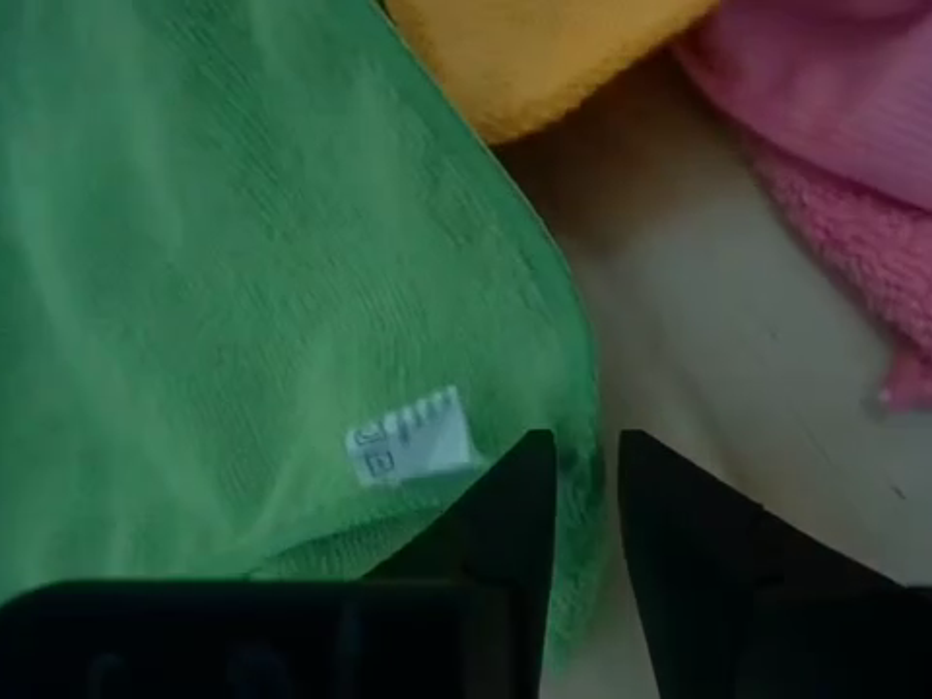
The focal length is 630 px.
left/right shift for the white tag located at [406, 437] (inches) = 1.4 left
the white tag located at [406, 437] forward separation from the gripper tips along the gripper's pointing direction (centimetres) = 1.0
